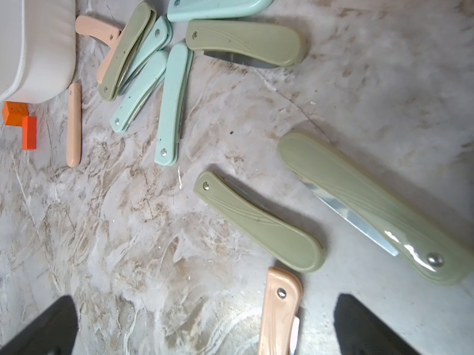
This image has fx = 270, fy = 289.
gripper tip distance to the loose green knife = 3 inches
